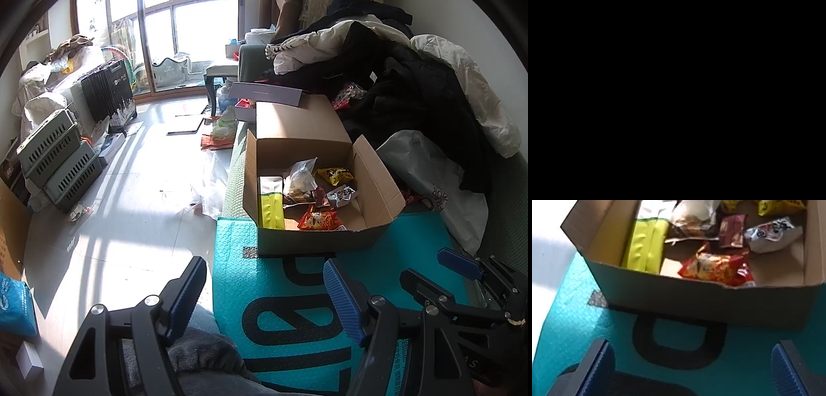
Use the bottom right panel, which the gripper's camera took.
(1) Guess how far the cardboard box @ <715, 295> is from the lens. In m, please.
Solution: Around 0.280 metres
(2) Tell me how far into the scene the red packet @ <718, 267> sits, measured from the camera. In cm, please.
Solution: Around 34.1 centimetres
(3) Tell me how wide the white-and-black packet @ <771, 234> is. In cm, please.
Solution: Around 3.8 centimetres
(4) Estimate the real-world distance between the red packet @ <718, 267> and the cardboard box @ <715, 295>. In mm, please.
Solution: Around 66 millimetres
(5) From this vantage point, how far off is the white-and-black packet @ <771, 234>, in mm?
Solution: Around 369 millimetres
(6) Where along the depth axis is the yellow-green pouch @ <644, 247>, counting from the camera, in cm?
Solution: Around 38.7 centimetres
